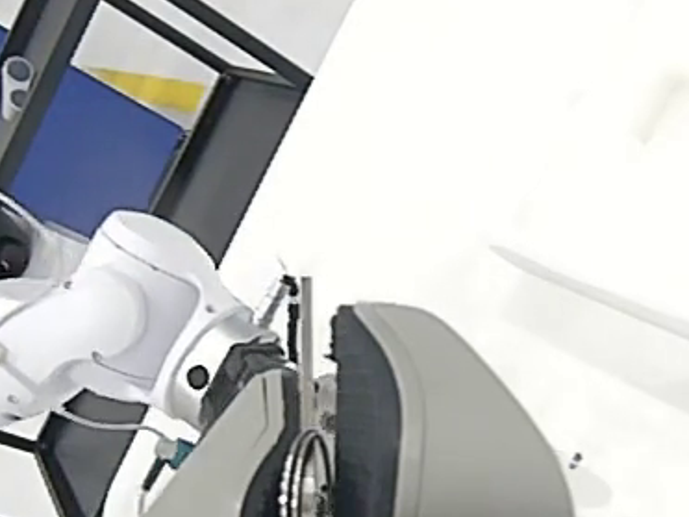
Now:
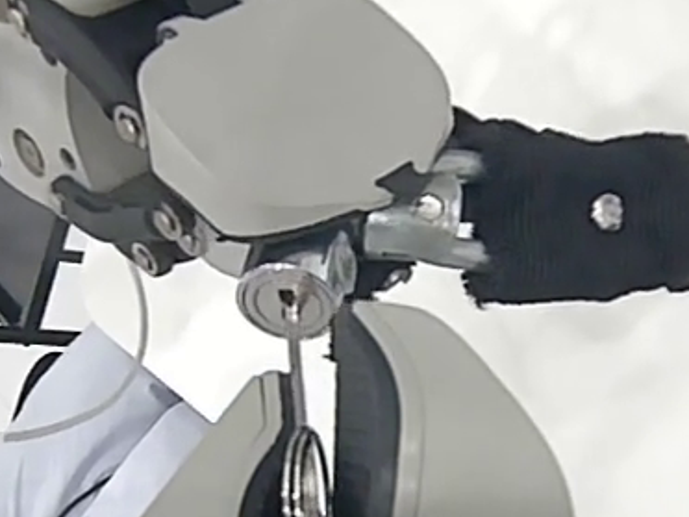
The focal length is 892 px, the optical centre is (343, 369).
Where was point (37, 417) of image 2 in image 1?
out of view
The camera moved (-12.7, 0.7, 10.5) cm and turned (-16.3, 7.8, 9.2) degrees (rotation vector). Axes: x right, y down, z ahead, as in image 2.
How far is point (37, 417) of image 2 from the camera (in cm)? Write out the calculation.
Match in image 1: out of view, so can't triangulate
Depth ≈ 88.4 cm
